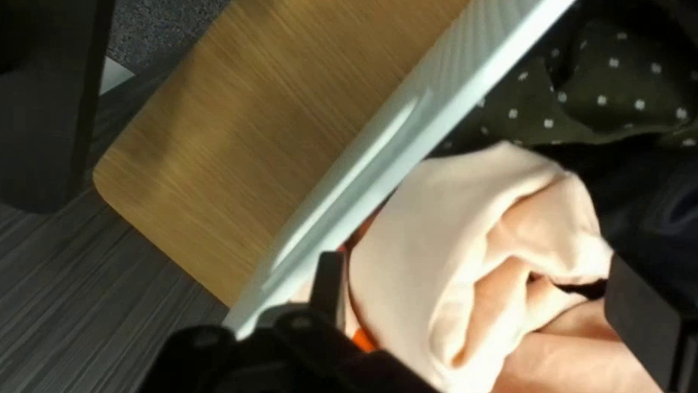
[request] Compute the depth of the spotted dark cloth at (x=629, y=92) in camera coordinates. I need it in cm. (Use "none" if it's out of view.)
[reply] Approximately 21.0 cm.
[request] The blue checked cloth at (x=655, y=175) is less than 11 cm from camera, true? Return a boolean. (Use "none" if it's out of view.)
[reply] none
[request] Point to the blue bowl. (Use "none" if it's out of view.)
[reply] none
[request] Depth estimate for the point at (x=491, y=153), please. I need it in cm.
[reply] Approximately 24.8 cm.
